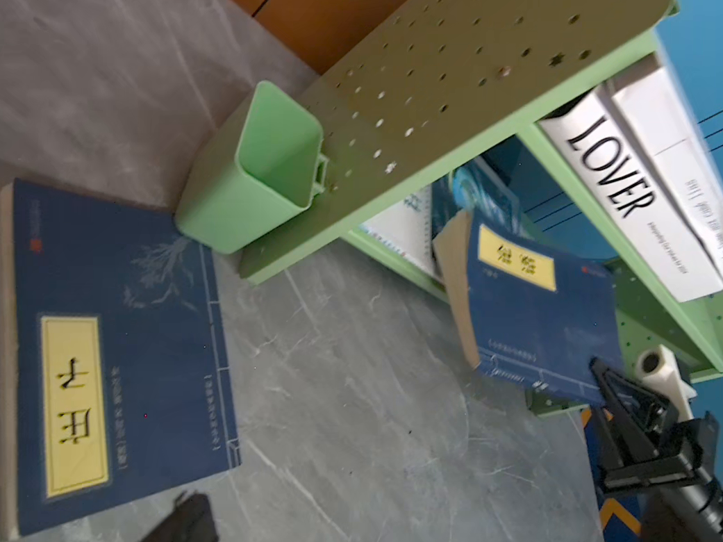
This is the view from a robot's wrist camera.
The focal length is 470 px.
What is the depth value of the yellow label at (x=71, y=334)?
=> Approximately 281 mm
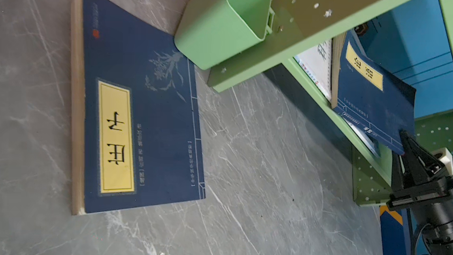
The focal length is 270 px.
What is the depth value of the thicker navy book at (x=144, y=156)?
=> Approximately 262 mm
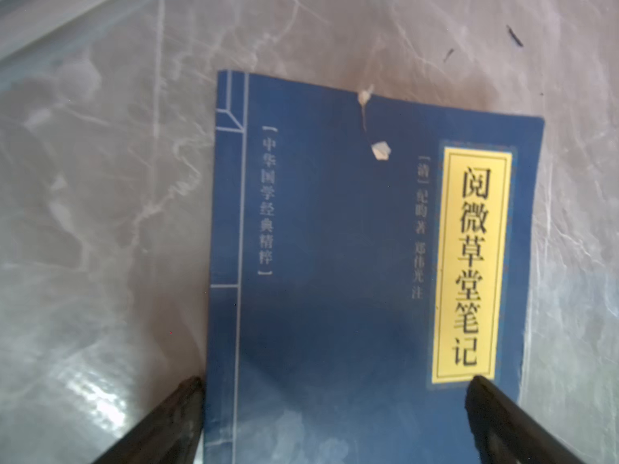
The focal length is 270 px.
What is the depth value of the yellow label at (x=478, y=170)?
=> Approximately 114 mm
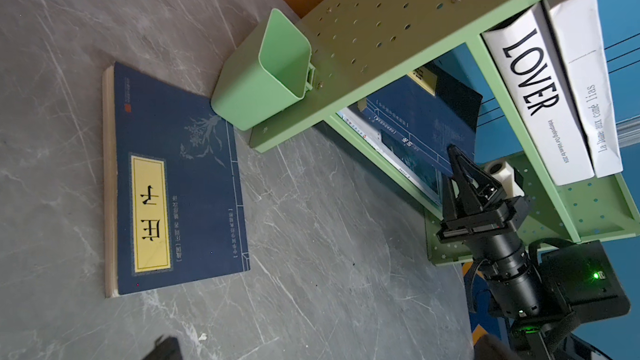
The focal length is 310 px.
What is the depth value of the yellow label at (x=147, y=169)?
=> Approximately 282 mm
